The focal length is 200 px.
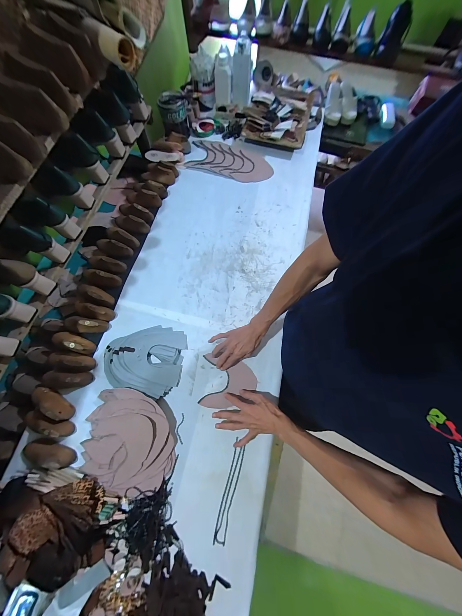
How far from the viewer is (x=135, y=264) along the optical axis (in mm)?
728

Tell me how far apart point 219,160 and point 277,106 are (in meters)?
0.328

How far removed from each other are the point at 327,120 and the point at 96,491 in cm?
179.3

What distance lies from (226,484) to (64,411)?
489 millimetres

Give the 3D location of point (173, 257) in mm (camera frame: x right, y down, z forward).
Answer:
(-208, -183, 729)

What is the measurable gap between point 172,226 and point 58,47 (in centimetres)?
45.9

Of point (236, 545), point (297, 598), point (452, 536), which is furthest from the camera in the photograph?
point (297, 598)

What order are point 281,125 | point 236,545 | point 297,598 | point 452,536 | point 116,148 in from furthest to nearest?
point 297,598
point 281,125
point 116,148
point 236,545
point 452,536

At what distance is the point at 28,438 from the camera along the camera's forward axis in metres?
0.564

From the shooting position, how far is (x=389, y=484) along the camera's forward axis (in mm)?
296

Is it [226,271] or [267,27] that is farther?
[267,27]

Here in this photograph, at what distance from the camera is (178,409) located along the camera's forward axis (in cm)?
58.8

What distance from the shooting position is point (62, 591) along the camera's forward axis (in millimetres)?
452

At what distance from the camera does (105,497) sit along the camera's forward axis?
505mm

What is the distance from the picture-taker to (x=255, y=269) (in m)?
0.718

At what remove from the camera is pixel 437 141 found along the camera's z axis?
170 mm

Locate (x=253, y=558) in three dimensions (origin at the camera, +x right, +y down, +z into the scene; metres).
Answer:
(0.055, 0.622, 0.501)

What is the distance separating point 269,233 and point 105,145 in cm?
64.3

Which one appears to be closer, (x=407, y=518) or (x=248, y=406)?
(x=407, y=518)

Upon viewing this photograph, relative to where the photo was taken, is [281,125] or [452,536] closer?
[452,536]

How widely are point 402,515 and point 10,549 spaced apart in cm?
76.6

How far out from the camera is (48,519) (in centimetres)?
45.7

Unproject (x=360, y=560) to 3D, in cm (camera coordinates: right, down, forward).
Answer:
(68.4, 133.2, 106.5)
